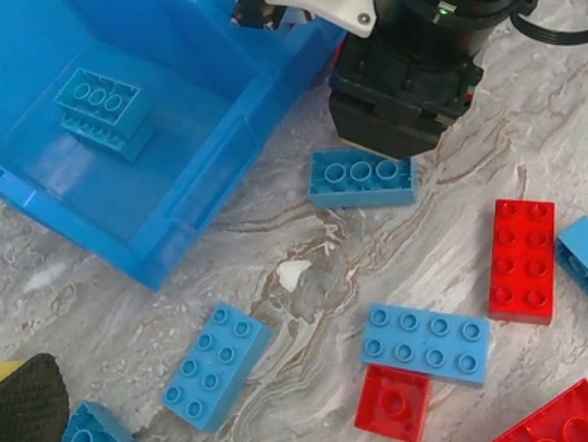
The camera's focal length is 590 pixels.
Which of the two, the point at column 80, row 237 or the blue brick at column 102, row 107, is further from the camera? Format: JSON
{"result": "blue brick at column 102, row 107"}
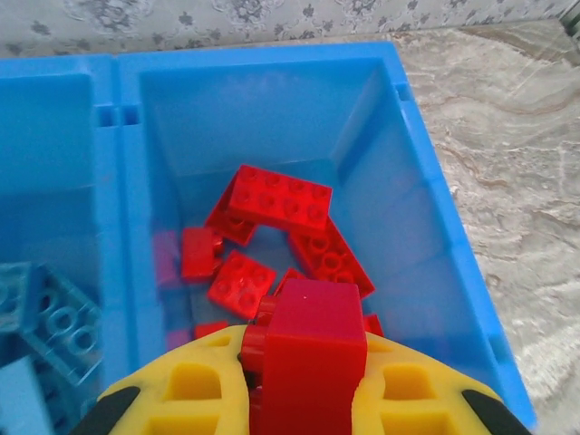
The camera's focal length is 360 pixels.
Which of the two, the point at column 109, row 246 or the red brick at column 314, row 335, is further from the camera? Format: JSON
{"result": "point at column 109, row 246"}
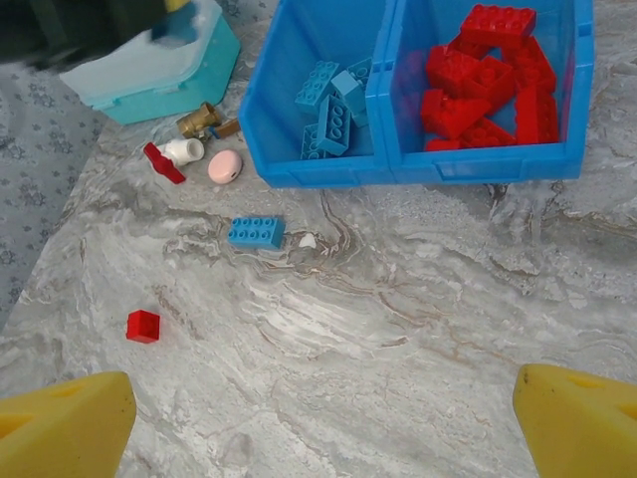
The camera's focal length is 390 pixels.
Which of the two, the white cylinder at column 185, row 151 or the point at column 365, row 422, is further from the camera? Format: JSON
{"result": "white cylinder at column 185, row 151"}
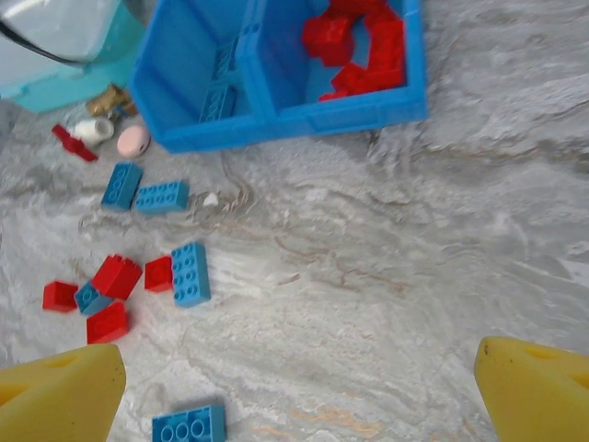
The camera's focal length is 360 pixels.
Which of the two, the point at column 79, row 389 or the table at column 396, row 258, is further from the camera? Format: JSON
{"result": "table at column 396, row 258"}
